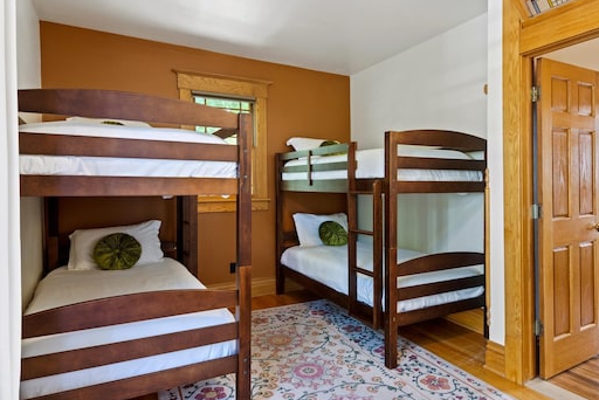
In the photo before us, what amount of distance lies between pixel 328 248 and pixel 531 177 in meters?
2.03

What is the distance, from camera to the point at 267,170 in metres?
4.15

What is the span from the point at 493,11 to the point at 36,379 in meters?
3.04

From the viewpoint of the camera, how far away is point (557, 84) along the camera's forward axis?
2229 millimetres

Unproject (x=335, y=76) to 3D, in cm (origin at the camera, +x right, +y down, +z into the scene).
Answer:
(44, -150, 451)

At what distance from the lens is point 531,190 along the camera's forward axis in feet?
7.14

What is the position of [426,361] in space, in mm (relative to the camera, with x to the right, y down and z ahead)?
(858, 1087, 2501)

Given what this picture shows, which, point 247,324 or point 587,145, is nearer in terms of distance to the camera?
point 247,324

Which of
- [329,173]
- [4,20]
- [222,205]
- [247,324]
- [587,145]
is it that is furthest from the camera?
[222,205]

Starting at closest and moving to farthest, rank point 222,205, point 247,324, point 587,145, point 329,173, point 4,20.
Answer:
point 4,20, point 247,324, point 587,145, point 329,173, point 222,205

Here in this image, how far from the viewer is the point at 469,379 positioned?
226 cm

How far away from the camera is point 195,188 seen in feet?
5.87

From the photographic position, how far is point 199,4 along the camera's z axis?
2.83 metres

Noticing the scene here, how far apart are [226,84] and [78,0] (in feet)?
4.54

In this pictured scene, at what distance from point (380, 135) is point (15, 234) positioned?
341cm

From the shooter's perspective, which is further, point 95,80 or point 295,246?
point 295,246

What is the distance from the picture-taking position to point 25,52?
2.59m

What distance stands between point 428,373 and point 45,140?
7.79ft

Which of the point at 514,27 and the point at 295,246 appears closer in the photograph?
the point at 514,27

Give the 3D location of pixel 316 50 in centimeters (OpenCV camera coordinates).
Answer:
(18, -150, 374)

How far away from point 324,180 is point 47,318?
7.06ft

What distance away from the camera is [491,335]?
2.39 meters

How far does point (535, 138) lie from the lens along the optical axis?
2.16 metres
